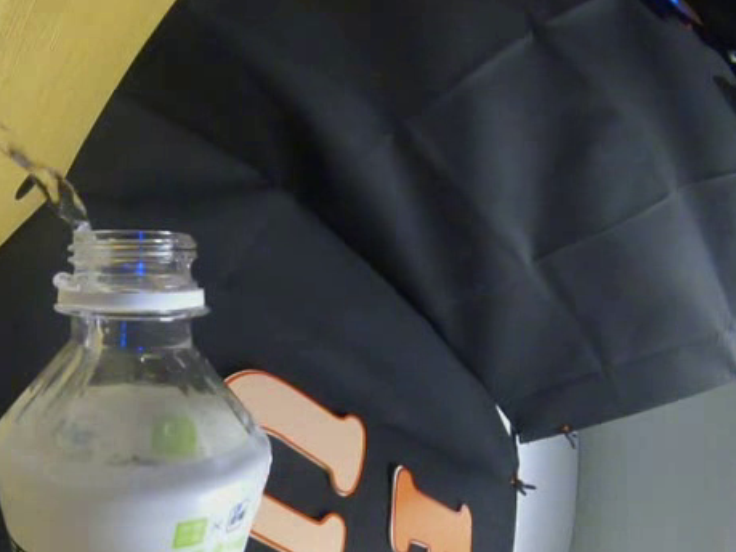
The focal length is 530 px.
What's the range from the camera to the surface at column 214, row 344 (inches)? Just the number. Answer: 27.7
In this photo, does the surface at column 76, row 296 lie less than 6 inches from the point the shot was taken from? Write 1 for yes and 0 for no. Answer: 1
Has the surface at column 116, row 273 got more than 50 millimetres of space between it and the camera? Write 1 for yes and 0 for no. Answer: 1
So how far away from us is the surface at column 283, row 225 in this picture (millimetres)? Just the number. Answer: 902
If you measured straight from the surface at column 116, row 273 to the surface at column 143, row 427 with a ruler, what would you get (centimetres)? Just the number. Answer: 3.2
